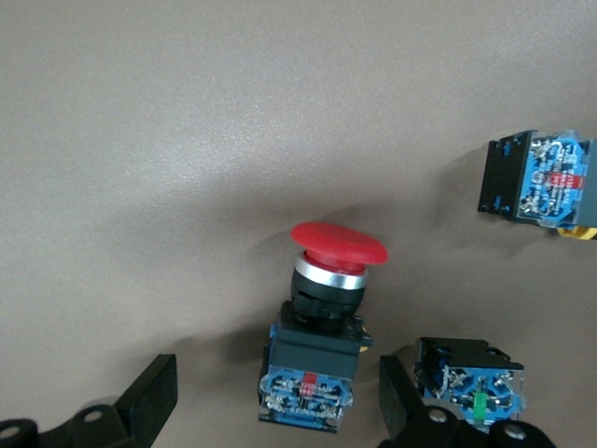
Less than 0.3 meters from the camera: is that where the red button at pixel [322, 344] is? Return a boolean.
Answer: true
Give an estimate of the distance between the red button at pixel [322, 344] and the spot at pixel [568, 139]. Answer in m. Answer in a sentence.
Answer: As the crow flies, the red button at pixel [322, 344] to the spot at pixel [568, 139] is 0.121 meters.
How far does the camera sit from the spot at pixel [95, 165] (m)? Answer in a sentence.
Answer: The z-distance from the camera to the spot at pixel [95, 165] is 0.152 meters.
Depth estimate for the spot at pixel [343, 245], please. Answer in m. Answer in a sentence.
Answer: Along the camera's viewing axis, the spot at pixel [343, 245] is 0.133 meters out.
